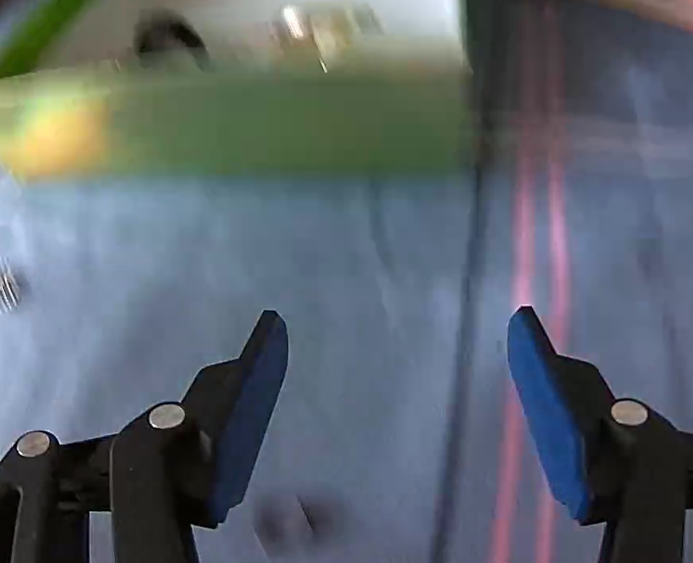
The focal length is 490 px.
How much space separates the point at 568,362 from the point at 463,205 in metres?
0.131

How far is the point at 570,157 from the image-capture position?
211mm

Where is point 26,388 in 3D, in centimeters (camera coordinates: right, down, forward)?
(-15.4, 5.8, 19.7)

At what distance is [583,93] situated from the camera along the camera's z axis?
227 millimetres

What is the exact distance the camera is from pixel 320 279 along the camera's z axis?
0.205m

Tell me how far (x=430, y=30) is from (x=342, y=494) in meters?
0.260

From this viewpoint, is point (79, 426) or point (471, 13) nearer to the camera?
point (79, 426)

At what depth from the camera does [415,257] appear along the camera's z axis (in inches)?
7.97

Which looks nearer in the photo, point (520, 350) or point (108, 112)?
point (520, 350)

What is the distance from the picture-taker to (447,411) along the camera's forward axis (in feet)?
0.560

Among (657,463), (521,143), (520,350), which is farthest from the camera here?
(521,143)

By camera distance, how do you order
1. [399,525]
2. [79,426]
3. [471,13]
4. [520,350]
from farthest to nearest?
[471,13] → [79,426] → [399,525] → [520,350]

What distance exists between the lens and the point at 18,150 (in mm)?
230

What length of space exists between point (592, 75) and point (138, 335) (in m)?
0.269

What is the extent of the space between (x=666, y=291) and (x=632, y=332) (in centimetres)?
2.5

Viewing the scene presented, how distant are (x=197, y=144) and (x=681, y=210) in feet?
0.737

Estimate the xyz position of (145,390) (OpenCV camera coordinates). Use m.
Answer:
(-0.084, 0.048, 0.191)

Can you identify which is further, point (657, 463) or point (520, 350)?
point (520, 350)

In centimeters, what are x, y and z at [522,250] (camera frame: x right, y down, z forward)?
(7.2, -1.1, 19.3)

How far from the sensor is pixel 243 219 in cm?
22.4

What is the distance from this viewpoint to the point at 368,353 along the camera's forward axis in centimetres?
18.6

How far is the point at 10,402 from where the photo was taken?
0.195 meters

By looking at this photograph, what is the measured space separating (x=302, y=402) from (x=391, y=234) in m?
0.080
